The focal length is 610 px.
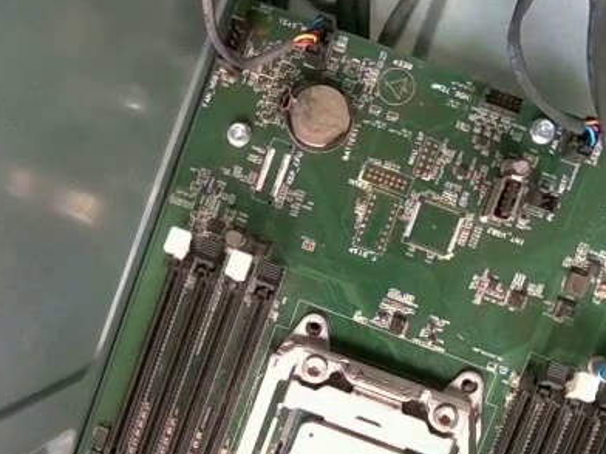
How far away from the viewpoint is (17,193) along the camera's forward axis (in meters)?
0.124

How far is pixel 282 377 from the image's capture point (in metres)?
0.204

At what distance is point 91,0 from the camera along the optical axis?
0.126 meters

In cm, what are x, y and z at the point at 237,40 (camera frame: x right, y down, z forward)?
(-2.1, -6.1, 20.6)

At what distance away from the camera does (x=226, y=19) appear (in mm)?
206

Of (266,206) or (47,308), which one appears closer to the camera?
(47,308)

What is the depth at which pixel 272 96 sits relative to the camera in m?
0.210

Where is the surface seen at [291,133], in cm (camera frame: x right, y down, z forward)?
(-0.4, -3.1, 20.5)

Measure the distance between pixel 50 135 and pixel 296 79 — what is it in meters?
0.099

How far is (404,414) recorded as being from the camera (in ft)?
0.646

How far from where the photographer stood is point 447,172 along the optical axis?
0.673ft

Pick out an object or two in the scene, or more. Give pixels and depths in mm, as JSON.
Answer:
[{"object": "green motherboard", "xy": [469, 298], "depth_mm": 203}]

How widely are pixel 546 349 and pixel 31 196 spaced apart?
0.163 meters

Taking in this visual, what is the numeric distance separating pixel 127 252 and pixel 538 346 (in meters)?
0.140

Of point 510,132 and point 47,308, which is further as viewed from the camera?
point 510,132

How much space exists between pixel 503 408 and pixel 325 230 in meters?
0.085

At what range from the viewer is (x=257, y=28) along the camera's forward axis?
8.29 inches
